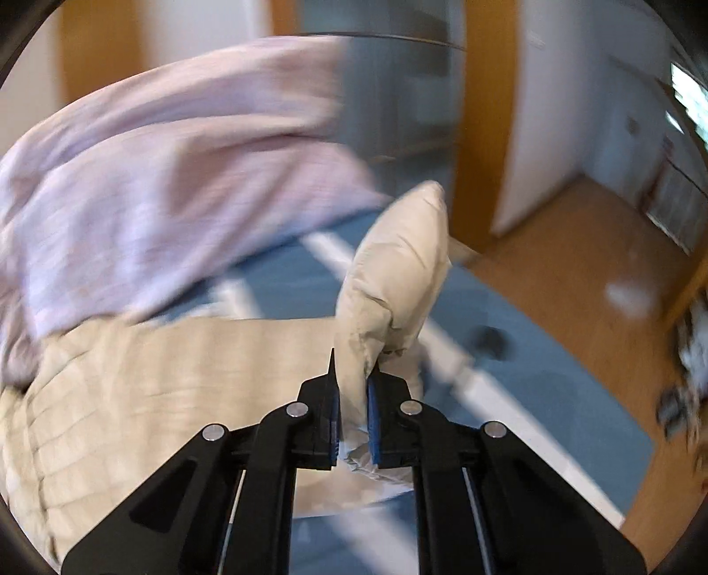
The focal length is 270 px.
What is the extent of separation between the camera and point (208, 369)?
0.166 meters

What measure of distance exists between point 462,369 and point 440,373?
0.016 metres

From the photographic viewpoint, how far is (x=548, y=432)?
12.8 cm

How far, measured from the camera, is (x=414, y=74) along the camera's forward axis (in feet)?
2.531

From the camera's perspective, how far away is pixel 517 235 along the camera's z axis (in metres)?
1.323

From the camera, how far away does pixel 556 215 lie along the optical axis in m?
1.441

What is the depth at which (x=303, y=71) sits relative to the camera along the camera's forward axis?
25.7 cm

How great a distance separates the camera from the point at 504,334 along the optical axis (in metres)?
0.186

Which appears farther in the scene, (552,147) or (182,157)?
(552,147)

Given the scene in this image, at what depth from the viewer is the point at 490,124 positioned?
2.902ft

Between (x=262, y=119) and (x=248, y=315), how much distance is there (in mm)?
209

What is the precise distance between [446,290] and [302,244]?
15.8 cm

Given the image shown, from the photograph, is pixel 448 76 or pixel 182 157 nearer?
pixel 182 157

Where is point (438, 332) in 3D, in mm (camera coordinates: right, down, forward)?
(64, 34, 197)

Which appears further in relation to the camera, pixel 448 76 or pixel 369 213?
pixel 448 76

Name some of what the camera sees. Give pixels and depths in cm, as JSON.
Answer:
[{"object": "duvet", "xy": [155, 186], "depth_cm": 19.1}, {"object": "jacket", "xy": [155, 381], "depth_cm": 16.1}, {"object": "sheet", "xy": [292, 283], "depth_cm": 25.0}]

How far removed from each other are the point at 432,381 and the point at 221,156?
0.277 m

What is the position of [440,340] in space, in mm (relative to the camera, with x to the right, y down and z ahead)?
(64, 39, 192)
